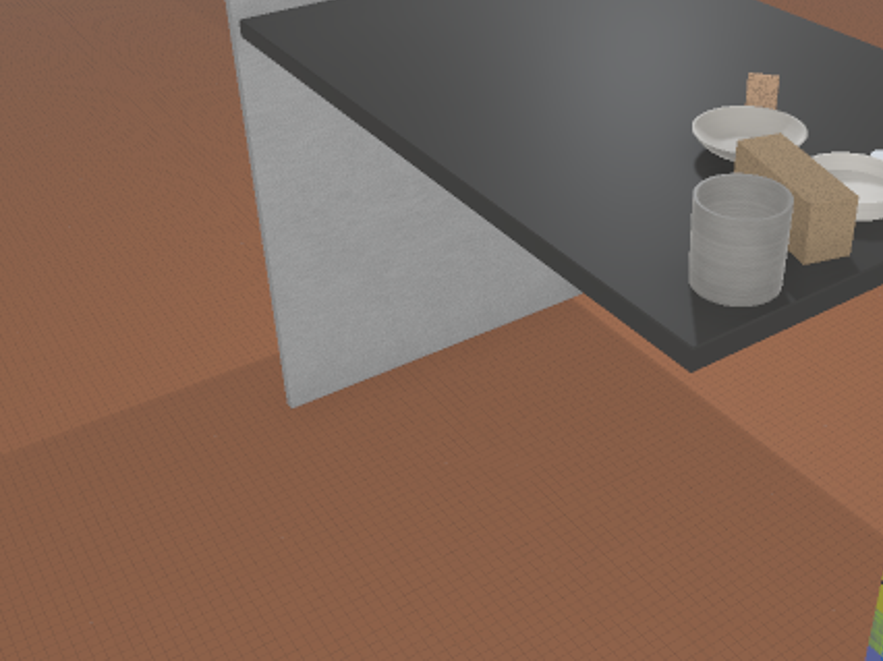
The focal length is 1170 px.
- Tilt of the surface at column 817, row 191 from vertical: 89 deg
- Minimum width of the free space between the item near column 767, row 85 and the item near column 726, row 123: 3 cm
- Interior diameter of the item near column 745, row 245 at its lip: 9 cm
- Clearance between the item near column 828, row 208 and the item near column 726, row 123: 3 cm
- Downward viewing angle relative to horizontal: 35 deg
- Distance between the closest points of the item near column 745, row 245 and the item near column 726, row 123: 15 cm
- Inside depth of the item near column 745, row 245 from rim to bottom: 9 cm
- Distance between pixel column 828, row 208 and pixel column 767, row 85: 34 cm
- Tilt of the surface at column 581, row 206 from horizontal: 0 deg
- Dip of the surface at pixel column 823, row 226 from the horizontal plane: 90 deg
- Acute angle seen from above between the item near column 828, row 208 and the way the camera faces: 13 deg
